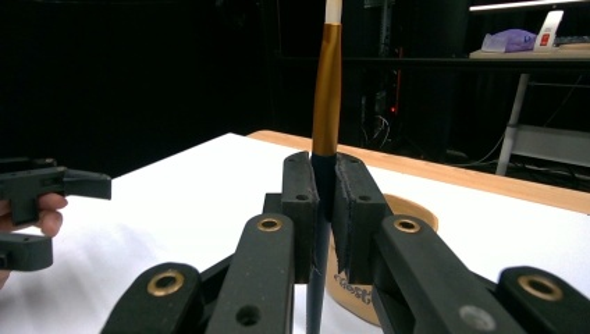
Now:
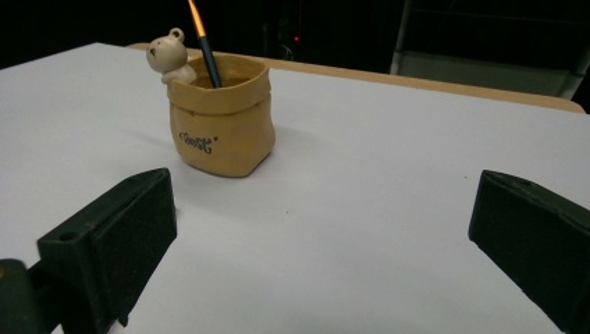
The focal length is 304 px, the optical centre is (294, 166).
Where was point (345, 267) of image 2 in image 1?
out of view
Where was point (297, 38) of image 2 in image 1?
[393, 109]
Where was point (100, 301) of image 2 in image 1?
on the gripper
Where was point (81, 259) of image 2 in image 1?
on the gripper
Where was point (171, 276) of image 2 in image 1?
out of view
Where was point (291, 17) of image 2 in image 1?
[389, 89]
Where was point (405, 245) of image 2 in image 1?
out of view
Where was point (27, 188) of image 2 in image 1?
hidden
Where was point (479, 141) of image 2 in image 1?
out of view
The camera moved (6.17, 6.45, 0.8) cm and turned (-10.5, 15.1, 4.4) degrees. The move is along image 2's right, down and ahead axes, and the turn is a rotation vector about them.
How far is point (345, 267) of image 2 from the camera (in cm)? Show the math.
Match in image 1: out of view, so can't triangulate
Estimated depth ≈ 17.5 cm
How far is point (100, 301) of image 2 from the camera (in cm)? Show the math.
Match in image 1: it moves with the camera, so can't triangulate
Estimated depth ≈ 6.0 cm
